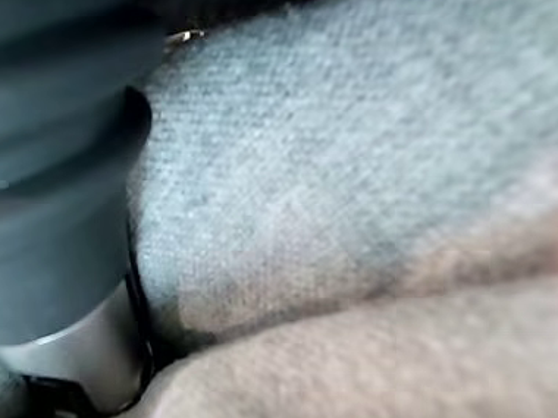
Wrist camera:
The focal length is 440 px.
Q: How far from the camera would you say pixel (159, 11) is?
A: 5.9 cm
Q: How far from pixel (510, 132) is pixel (35, 367)?
A: 8.0 cm
Q: Give me the depth of pixel (510, 132).
A: 7.1 cm
Q: What's the straight distance from pixel (410, 297) over to pixel (527, 57)?
A: 3.9 cm
